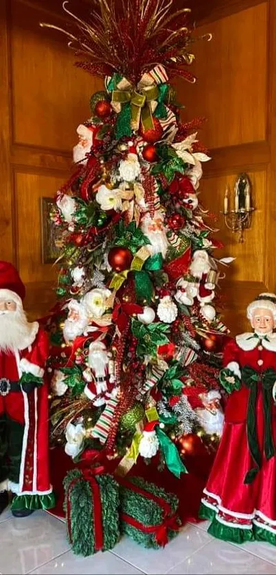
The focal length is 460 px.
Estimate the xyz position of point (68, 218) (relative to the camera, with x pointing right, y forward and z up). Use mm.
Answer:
(-284, 1873, 282)

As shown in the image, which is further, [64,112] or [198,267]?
[64,112]

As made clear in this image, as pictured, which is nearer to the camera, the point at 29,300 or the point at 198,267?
the point at 198,267

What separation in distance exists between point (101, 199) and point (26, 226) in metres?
0.78

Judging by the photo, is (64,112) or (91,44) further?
(64,112)

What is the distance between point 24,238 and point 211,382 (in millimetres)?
1225

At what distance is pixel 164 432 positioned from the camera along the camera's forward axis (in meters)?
1.77

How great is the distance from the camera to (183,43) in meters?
1.88

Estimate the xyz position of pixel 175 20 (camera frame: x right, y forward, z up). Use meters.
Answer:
(0.18, 2.24, 1.31)

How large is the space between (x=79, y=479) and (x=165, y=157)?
4.06ft

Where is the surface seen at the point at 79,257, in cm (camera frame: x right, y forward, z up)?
(-23, 181, 12)

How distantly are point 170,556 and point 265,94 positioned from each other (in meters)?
2.08

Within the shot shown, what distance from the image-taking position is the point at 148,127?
5.79ft

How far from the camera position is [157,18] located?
76.2 inches

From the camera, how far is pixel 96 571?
1.46 meters

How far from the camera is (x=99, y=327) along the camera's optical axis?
1.79 metres

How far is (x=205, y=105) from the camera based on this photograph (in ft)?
8.35

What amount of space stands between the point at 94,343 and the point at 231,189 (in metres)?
1.20

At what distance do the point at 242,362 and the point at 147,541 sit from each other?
2.30 ft

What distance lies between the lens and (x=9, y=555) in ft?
5.07

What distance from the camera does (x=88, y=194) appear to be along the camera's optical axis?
1820mm
